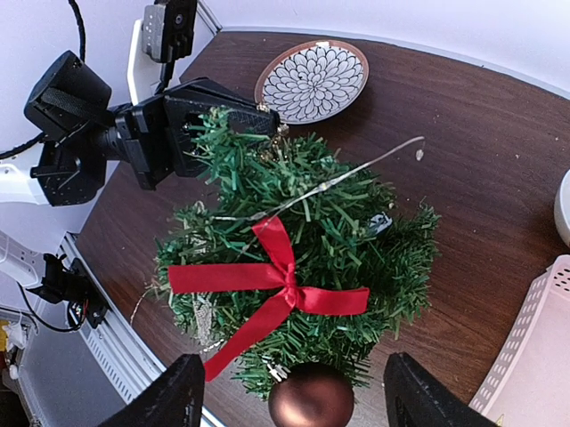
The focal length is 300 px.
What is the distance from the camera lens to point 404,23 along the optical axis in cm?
46.8

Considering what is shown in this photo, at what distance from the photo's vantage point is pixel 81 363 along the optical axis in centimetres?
48.9

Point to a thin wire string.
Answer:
(356, 171)

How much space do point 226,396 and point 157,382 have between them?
37.4 centimetres

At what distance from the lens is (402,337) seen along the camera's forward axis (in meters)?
0.325

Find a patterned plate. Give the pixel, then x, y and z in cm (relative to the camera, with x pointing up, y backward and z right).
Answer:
(312, 80), at (23.8, -51.5, 4.1)

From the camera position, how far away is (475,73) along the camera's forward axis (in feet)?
1.354

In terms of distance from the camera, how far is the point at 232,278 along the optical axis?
12.7 centimetres

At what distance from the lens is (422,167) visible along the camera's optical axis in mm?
393

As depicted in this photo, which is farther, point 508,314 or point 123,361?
point 123,361

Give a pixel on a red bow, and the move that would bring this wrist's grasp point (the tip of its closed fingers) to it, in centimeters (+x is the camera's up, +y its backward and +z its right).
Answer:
(285,280), offset (2.2, -4.9, -0.4)

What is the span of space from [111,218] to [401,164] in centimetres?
60.1

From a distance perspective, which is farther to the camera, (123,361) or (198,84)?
(123,361)

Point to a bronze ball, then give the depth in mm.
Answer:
(312, 402), 131 mm

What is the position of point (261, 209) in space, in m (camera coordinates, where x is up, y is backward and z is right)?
(0.001, -0.140, -0.013)

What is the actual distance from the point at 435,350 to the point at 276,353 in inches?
9.91

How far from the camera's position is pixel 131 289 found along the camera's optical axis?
0.506 meters

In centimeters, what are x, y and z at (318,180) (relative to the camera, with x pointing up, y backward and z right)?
(1.4, -13.8, 1.3)

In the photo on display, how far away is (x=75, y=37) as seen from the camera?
1.601ft

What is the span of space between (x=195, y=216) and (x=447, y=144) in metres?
0.383

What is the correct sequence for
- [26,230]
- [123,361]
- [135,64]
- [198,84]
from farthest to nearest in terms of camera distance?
[26,230]
[123,361]
[198,84]
[135,64]
